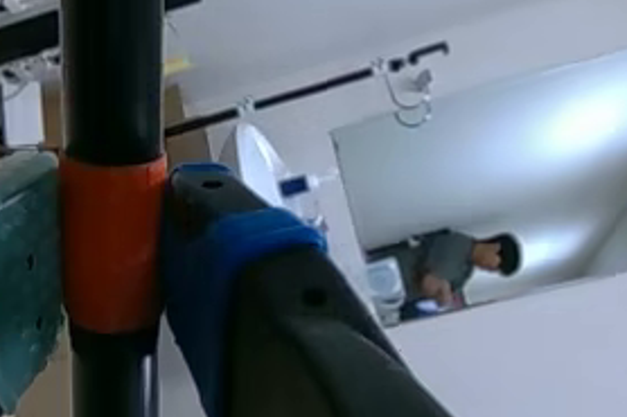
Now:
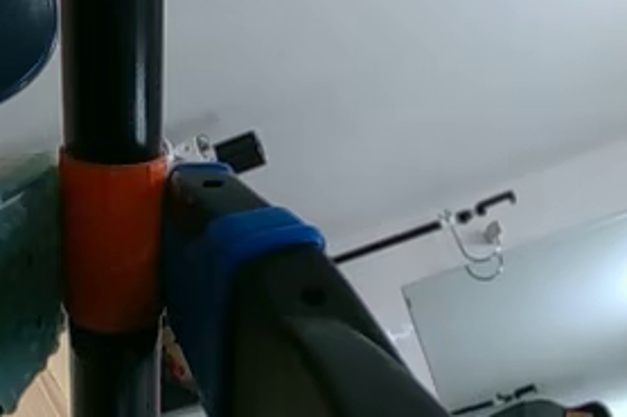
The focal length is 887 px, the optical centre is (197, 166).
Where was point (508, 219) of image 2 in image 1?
[439, 69]
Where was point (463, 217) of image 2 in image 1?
[395, 65]
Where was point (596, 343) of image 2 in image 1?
[512, 192]
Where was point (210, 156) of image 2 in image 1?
out of view
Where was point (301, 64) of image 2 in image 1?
out of view
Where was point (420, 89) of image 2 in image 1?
out of view
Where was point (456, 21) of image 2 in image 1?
out of view
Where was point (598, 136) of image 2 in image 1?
out of view
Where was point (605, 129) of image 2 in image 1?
out of view
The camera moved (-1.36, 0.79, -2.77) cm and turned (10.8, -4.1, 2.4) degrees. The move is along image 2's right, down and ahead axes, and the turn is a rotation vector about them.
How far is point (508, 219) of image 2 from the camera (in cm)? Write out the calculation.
Same point in image 1: (439, 69)
Lens distortion: small
Without the rotation = (439, 69) rotated by (-10.8, 4.1, -2.4) degrees = (507, 225)
Disparity in y = 225 - 219 = 6 px, too small to triangulate
Depth by eye ≈ 259.5 cm
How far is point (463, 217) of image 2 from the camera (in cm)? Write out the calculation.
Same point in image 1: (395, 65)
Lens distortion: small
Without the rotation = (395, 65) rotated by (-10.8, 4.1, -2.4) degrees = (461, 223)
Disparity in y = 223 - 217 = 6 px, too small to triangulate
Depth by eye ≈ 257.8 cm
